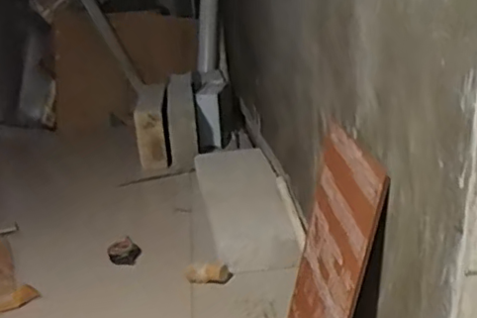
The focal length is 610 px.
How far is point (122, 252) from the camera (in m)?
1.421
